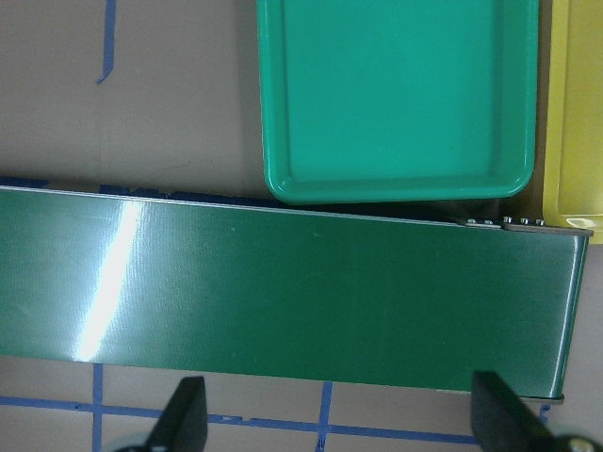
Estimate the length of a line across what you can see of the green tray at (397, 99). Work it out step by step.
Actual size ≈ 24.9 cm
Opposite edges: (262, 101), (534, 101)
Size in pixels = 534 − 262 = 272 px
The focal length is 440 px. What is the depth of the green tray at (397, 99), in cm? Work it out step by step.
Depth = focal length × actual size ÷ size in pixels = 440 × 24.9 ÷ 272 = 40.3 cm
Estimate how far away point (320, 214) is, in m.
0.373
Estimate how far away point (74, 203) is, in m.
0.373
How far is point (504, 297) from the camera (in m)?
0.383
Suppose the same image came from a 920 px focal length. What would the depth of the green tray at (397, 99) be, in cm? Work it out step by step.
Depth = focal length × actual size ÷ size in pixels = 920 × 24.9 ÷ 272 = 84.2 cm
